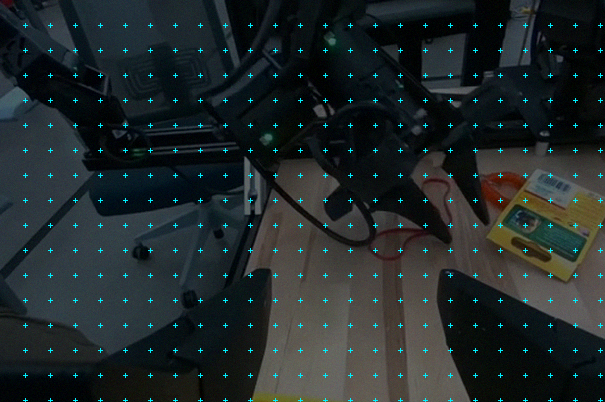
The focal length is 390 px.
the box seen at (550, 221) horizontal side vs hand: right
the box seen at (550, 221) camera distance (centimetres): 33.9
